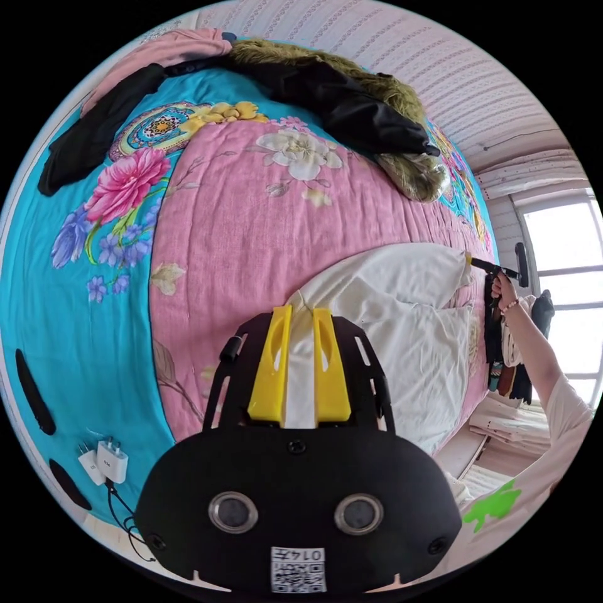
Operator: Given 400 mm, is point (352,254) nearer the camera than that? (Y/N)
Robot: Y
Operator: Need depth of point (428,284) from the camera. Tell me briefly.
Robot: About 294 mm from the camera.
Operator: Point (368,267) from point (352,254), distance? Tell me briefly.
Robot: roughly 27 mm
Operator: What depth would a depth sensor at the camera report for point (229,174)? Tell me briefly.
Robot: Estimated at 165 mm.
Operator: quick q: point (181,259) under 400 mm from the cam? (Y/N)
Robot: Y
